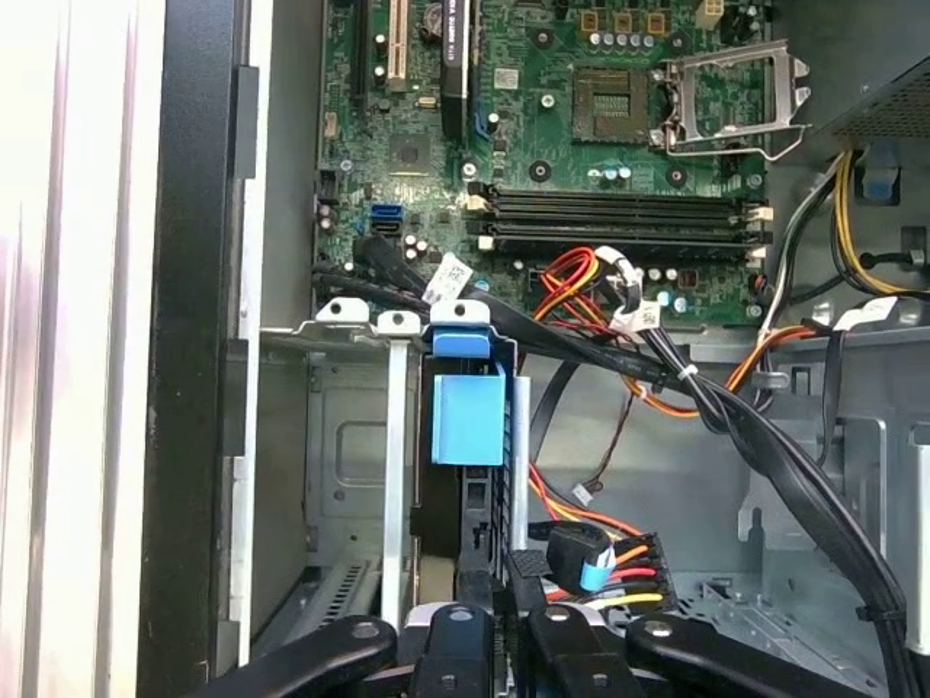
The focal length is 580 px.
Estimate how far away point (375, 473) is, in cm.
32.0
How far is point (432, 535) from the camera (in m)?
0.17
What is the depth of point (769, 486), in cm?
26.4
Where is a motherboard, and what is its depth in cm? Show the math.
Pixel: (491, 134)
Opposite edges: (320, 165), (765, 165)
Span in pixels = 765 − 320 = 445 px
Real span ≈ 24.2 cm
Distance = focal length × real span / span in pixels = 580 × 24.2 / 445 = 31.5 cm
